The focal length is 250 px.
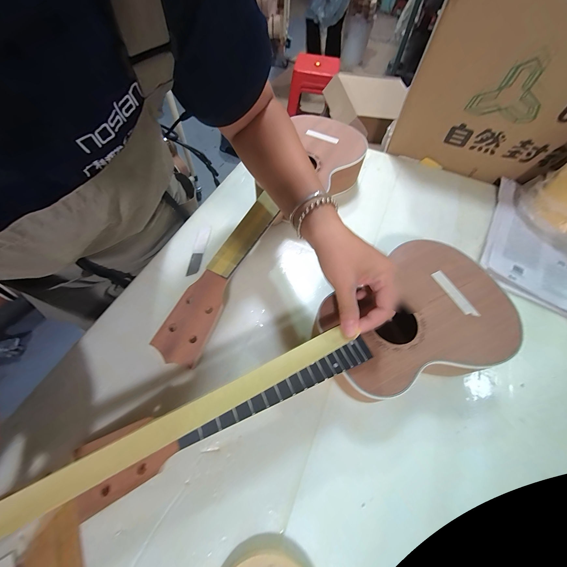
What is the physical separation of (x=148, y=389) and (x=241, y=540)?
0.606 feet

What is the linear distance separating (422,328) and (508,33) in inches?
19.02

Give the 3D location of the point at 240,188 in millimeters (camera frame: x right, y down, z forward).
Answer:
(-84, -187, 490)

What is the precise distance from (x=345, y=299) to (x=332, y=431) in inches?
6.50

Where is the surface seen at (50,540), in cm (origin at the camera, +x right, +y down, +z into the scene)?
(-21.8, 24.1, 23.3)

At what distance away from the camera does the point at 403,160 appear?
0.568m

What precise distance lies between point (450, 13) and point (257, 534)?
2.495 feet

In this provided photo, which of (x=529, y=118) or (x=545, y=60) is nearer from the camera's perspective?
(x=545, y=60)

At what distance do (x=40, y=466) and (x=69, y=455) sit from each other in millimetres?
24

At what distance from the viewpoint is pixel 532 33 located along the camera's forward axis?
0.370 m

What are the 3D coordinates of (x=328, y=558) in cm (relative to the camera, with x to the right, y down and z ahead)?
(4.3, 26.3, 23.8)

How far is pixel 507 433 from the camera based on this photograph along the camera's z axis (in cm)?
30.2

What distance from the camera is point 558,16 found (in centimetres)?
35.0

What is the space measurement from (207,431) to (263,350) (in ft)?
0.379

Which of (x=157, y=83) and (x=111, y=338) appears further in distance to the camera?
(x=111, y=338)

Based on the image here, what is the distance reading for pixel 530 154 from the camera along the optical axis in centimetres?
48.1

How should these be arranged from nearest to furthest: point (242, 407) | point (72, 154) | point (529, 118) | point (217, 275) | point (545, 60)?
point (72, 154)
point (242, 407)
point (217, 275)
point (545, 60)
point (529, 118)

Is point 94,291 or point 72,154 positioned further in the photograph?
point 94,291

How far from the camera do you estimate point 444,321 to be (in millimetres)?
293

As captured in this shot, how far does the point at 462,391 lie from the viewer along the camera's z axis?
31.2 centimetres

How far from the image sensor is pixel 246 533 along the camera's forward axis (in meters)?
0.242

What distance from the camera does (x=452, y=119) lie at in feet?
1.618

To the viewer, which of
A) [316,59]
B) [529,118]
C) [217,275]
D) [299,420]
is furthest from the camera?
[316,59]
